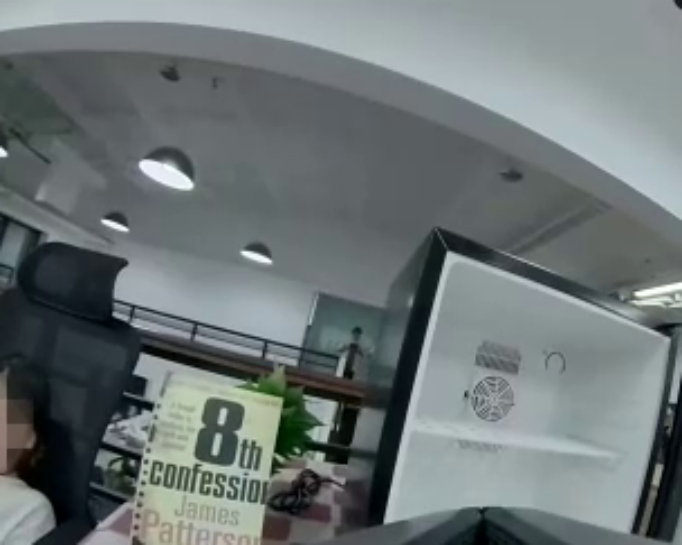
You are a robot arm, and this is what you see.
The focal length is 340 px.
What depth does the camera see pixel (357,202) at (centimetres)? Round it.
The camera is 421 cm from pixel (357,202).
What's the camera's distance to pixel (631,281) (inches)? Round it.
137 in.
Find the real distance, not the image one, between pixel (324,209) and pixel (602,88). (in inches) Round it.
Just about 141 in.
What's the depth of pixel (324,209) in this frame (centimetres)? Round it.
460 cm.
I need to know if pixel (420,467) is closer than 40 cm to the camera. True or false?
false
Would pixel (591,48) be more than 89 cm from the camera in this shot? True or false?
true
